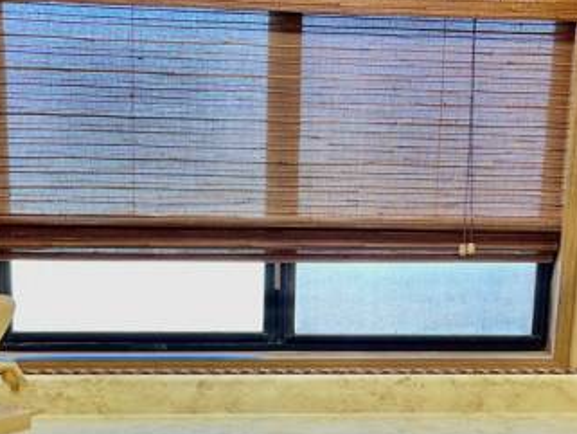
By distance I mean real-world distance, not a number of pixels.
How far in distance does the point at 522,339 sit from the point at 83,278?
1093 millimetres

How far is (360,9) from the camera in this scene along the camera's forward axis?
1.97 metres

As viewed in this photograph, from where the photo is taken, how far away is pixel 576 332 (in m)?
2.05

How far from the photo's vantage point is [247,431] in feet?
6.24

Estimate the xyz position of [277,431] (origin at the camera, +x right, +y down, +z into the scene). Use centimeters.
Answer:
(-2, 48, 191)

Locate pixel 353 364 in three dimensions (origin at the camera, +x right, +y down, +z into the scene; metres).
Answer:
(0.16, 0.36, 2.07)

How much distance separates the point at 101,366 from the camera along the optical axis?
203 cm

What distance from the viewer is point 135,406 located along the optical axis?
200cm

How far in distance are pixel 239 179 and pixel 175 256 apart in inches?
9.2

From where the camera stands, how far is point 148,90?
78.1 inches

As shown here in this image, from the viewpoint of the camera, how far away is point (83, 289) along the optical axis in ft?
6.82

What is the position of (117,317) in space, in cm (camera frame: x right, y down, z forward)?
(-41, 25, 209)

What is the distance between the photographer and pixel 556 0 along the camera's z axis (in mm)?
1985

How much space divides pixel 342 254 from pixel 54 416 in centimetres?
76

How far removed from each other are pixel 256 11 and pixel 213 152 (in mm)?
325

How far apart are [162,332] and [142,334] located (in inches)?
1.9

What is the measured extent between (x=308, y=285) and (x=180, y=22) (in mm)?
673

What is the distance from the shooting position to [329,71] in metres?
2.00
